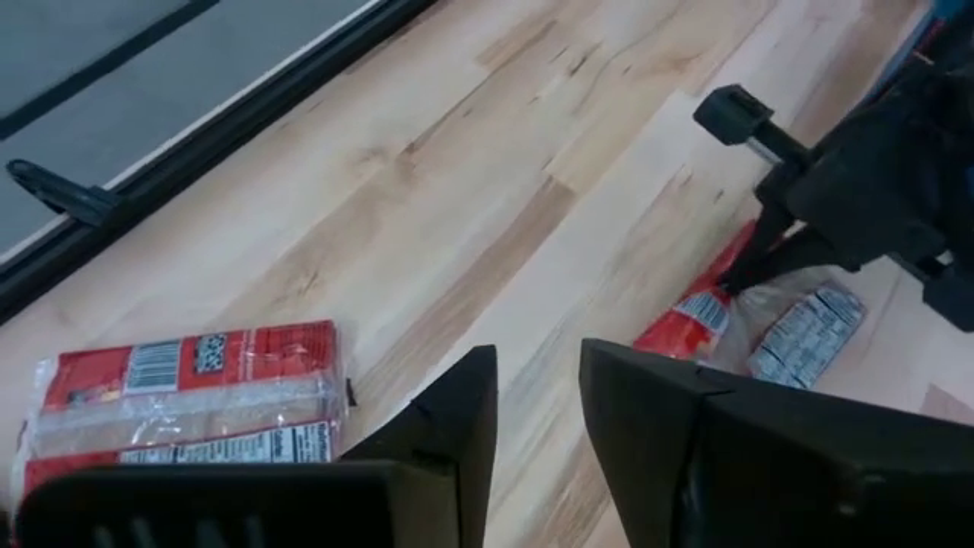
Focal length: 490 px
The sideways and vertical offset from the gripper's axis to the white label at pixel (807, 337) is 19.5 cm to the right and 8.9 cm down.
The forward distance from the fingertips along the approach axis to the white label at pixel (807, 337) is 19.0 cm.
